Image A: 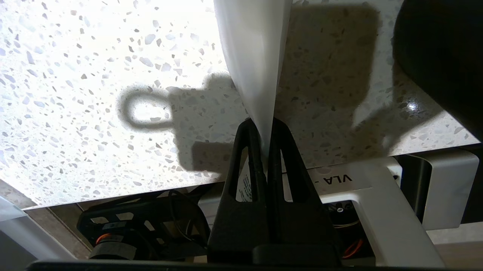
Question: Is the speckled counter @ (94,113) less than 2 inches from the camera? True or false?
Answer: false

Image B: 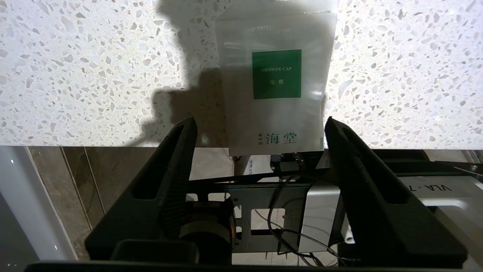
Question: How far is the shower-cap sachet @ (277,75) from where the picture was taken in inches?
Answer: 5.8 inches

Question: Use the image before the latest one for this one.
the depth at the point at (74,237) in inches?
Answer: 26.2 inches

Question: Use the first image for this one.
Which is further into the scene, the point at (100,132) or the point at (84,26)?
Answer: the point at (100,132)

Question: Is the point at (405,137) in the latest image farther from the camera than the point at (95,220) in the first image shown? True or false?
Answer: false

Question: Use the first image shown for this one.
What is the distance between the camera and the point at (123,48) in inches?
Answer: 4.4 inches

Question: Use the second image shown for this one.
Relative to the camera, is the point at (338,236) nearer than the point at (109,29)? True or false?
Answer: false

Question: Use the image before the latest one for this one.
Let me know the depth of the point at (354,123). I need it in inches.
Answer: 5.0 inches

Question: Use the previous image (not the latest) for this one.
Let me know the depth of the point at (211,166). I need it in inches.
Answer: 5.9 inches

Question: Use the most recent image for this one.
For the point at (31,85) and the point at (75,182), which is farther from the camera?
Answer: the point at (75,182)

